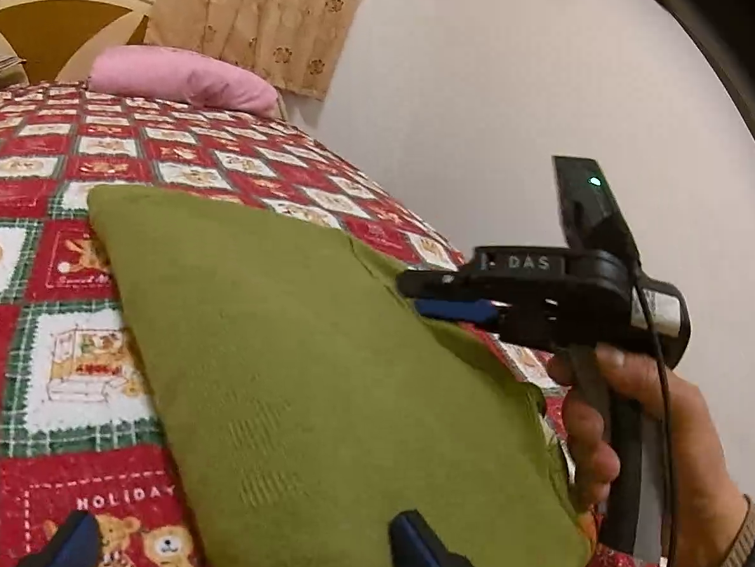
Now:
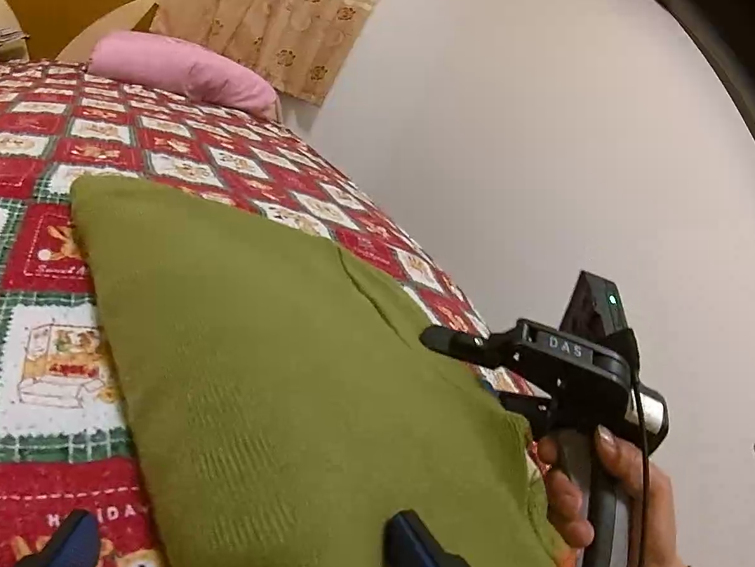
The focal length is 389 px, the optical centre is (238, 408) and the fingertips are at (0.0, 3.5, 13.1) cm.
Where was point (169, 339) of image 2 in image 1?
[185, 332]
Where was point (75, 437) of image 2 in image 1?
[102, 428]
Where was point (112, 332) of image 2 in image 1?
[136, 331]
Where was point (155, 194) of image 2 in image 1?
[165, 201]
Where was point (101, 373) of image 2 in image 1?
[124, 371]
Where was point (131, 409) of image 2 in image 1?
[156, 401]
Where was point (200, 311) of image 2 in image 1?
[213, 303]
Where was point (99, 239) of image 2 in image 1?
[116, 248]
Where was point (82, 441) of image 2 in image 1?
[108, 431]
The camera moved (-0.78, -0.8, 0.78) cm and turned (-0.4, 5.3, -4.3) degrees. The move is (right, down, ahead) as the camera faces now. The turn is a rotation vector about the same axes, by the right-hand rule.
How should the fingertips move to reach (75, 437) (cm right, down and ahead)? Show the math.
Same point in image 1: (102, 428)
Lens distortion: small
Corrected for the turn = (102, 428) rotated by (0.4, -5.3, 4.3) degrees = (59, 414)
Parallax in y = 414 - 437 = -23 px
Pixels from centre = 414 - 408 = 6 px
Depth = (focal length * move down - pixels from centre * move ahead) / parallax = (389 * (-0.8) - 6 * 0.78) / (-23) = (-311.2 - 4.68) / (-23) = -315.88 / (-23) = 13.7 cm
Right of the camera ~ -6.1 cm
Down from the camera ~ 1.1 cm
Offset = (right, down, depth) - fingertips = (-6.1, 1.1, 13.7) - (0.0, 3.5, 13.1) = (-6.1, -2.4, 0.6) cm
Between the fingers? no
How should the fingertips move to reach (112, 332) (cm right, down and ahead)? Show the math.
Same point in image 1: (136, 331)
Lens distortion: small
Corrected for the turn = (136, 331) rotated by (0.4, -5.3, 4.3) degrees = (103, 317)
Parallax in y = 317 - 332 = -15 px
Pixels from centre = 317 - 408 = -91 px
Depth = (focal length * move down - pixels from centre * move ahead) / parallax = (389 * (-0.8) - (-91) * 0.78) / (-15) = (-311.2 - (-70.98)) / (-15) = -240.22 / (-15) = 16.0 cm
Right of the camera ~ -5.5 cm
Down from the camera ~ -3.3 cm
Offset = (right, down, depth) - fingertips = (-5.5, -3.3, 16.0) - (0.0, 3.5, 13.1) = (-5.5, -6.8, 2.9) cm
Between the fingers? no
